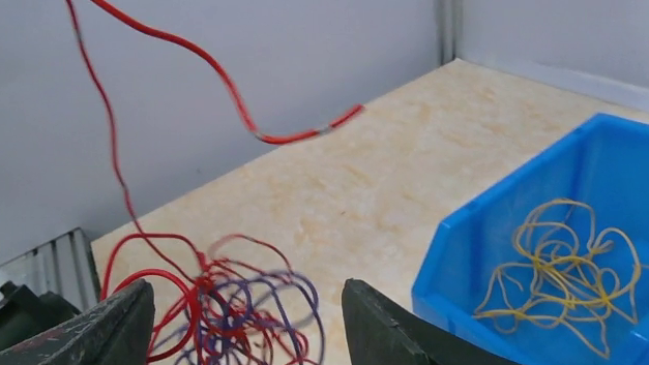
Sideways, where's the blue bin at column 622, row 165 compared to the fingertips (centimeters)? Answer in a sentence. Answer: Centering the tool tip on the blue bin at column 622, row 165 calls for a sideways translation of 33.0 cm to the right.
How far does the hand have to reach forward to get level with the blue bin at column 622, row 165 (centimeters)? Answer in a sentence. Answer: In the gripper's forward direction, the gap from the tips to the blue bin at column 622, row 165 measures 21.8 cm.
